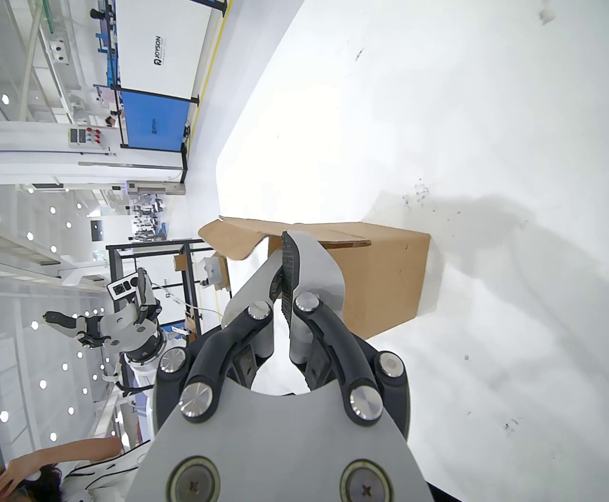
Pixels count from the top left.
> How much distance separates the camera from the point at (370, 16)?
roughly 8.7 inches
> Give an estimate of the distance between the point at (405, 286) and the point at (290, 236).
roughly 5.1 inches
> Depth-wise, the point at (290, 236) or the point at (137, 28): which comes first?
the point at (290, 236)
